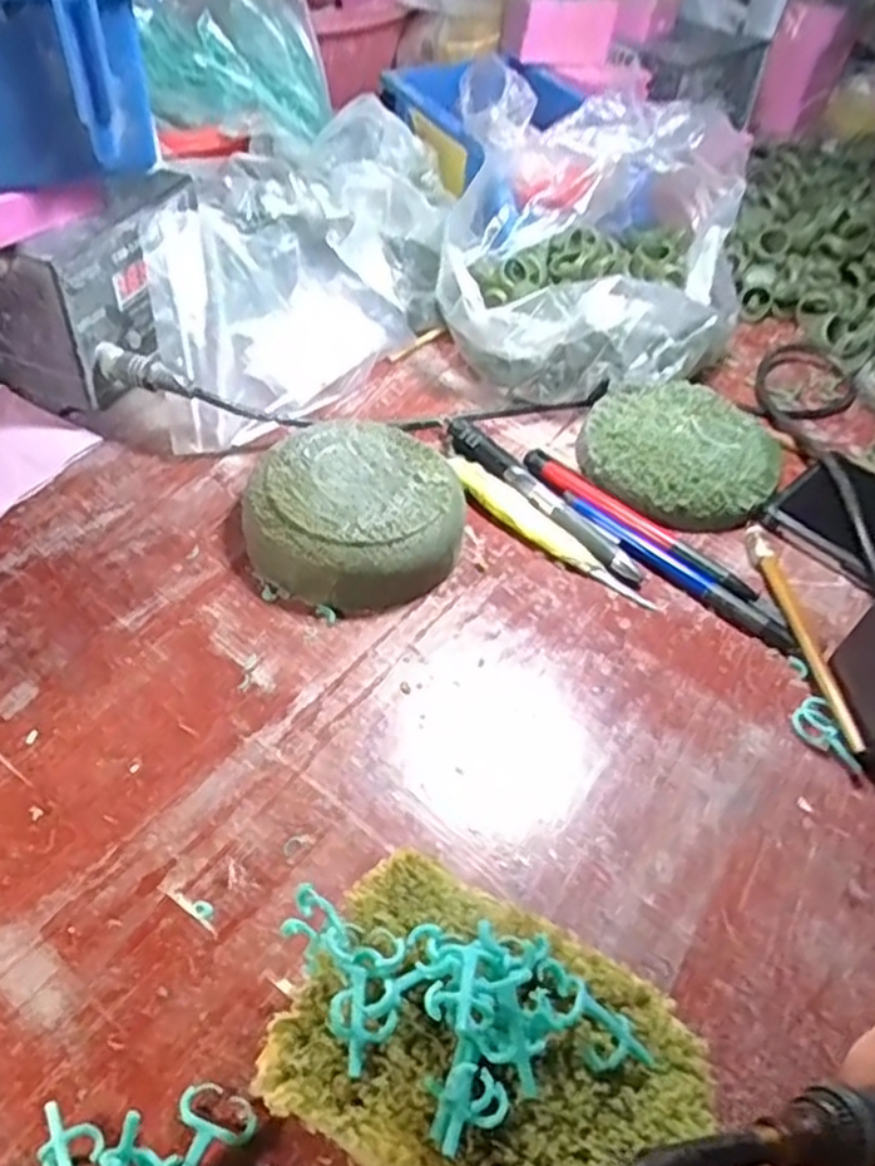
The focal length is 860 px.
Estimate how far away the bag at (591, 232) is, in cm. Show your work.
Edge pixels: (512, 69), (512, 397)
Actual span ≈ 20.1 cm
Apparent span = 397 - 69 = 328 px
Distance = focal length · actual span / apparent span = 860 · 20.1 / 328 = 52.7 cm
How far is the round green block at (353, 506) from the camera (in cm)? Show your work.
Edge pixels: (240, 514), (466, 514)
Actual span ≈ 11.1 cm
Apparent span = 466 - 240 = 226 px
Distance = focal length · actual span / apparent span = 860 · 11.1 / 226 = 42.2 cm
